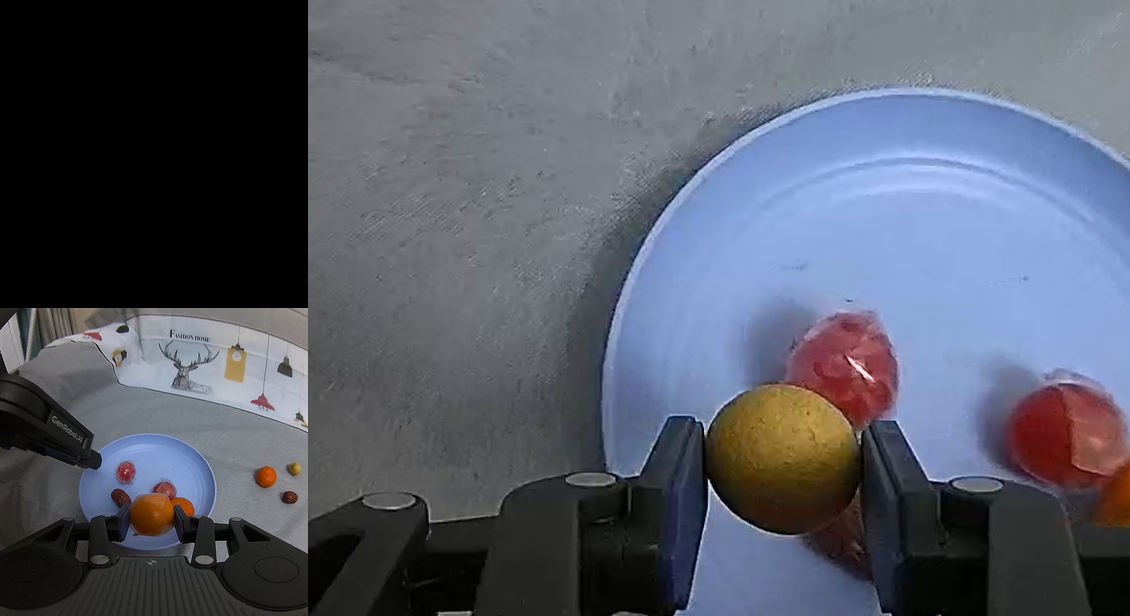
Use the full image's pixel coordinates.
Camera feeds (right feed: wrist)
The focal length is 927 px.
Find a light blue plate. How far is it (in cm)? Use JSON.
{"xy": [941, 196], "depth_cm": 27.8}
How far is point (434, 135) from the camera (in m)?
0.261
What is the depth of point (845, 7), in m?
0.318
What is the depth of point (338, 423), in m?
0.218
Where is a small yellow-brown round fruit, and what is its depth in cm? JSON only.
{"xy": [785, 457], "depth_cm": 12.9}
